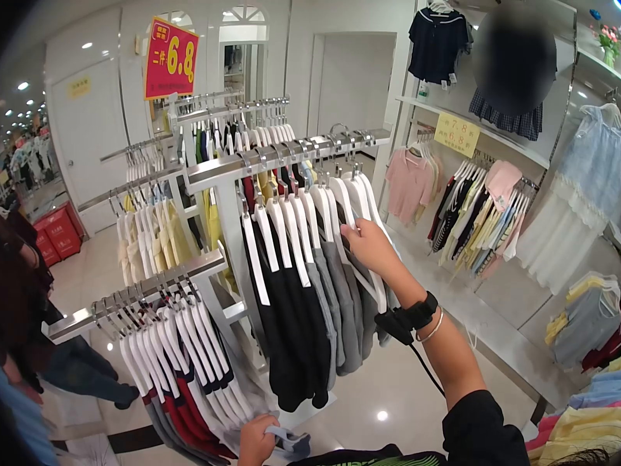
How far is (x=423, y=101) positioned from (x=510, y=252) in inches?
50.91

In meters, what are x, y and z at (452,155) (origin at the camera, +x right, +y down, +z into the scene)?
(1.103, -0.607, 1.573)

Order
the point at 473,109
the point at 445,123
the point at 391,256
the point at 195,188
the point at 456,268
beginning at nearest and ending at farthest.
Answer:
the point at 195,188
the point at 391,256
the point at 473,109
the point at 445,123
the point at 456,268

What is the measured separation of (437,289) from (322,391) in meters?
1.825

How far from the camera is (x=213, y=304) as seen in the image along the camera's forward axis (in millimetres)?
402

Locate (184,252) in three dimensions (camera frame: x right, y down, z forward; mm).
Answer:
(-432, 69, 745)

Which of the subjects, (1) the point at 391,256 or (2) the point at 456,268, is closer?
(1) the point at 391,256

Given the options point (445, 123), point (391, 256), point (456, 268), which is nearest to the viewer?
point (391, 256)

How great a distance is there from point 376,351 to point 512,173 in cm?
125.4

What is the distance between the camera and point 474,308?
155.7 centimetres

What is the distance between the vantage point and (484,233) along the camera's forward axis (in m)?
1.144

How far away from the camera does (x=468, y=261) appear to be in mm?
1377

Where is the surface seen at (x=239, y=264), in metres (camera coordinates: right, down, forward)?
(-0.121, 0.054, 0.398)

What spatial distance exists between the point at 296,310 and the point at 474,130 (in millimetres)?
1409

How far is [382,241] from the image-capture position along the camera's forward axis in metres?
0.337

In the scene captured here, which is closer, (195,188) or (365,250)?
(195,188)

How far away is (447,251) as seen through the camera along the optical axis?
1.492m

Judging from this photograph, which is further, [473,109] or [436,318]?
[473,109]

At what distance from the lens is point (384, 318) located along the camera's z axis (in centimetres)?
33.6

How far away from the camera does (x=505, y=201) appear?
1.018 meters

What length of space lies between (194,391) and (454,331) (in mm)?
451

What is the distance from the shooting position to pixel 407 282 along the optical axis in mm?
307

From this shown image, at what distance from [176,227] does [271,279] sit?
550 millimetres
